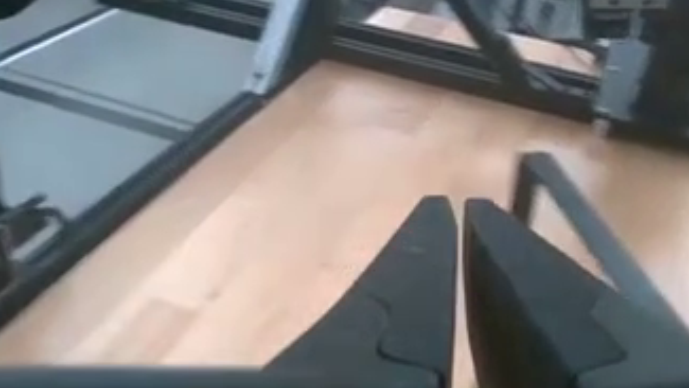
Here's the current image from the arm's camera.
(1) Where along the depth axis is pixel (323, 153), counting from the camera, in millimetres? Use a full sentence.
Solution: Pixel (323, 153) has a depth from the camera of 575 millimetres.
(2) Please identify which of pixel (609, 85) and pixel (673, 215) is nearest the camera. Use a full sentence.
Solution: Looking at pixel (609, 85) and pixel (673, 215), the camera sits closer to pixel (673, 215).
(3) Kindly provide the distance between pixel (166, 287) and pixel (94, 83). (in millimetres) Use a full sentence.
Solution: As the crow flies, pixel (166, 287) to pixel (94, 83) is 2235 millimetres.
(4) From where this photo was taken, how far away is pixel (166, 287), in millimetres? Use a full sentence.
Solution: The distance from the camera to pixel (166, 287) is 441 millimetres.
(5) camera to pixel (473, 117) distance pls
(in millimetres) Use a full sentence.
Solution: As far as I can tell, pixel (473, 117) is 640 millimetres from the camera.
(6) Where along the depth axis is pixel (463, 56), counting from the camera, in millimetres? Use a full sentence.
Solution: The z-distance from the camera to pixel (463, 56) is 707 millimetres.
